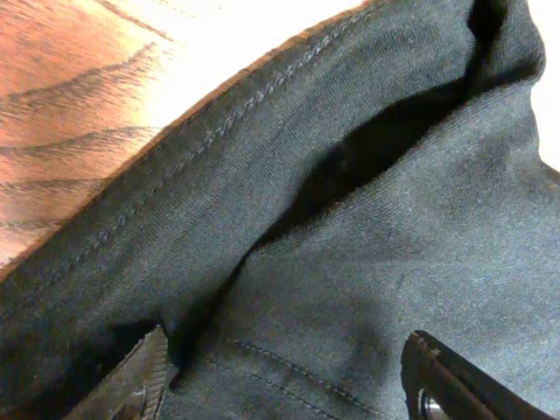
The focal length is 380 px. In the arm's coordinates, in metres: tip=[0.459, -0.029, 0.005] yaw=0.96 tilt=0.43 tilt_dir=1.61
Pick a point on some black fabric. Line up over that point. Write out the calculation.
Black fabric: pixel (347, 215)
Going straight down, the gripper lands at: (269, 323)
Offset right in the image ≈ 0.021 m
Offset up in the image ≈ 0.032 m
Image right, in the arm's axes = (cos(yaw), sin(yaw)) = (cos(0.96), sin(0.96)) = (0.574, 0.819)
Image up, in the arm's axes = (-sin(yaw), cos(yaw)) = (-0.819, 0.574)
Move = offset right × image right + offset up × image up = 0.021 × (0.574, 0.819) + 0.032 × (-0.819, 0.574) = (-0.014, 0.036) m
Target = tip + move = (0.459, -0.029) + (-0.014, 0.036) = (0.445, 0.007) m
Length of the move = √((-0.014)² + 0.036²) = 0.039 m
Lined up already (within 0.02 m)? 0.039 ≥ 0.02, so no
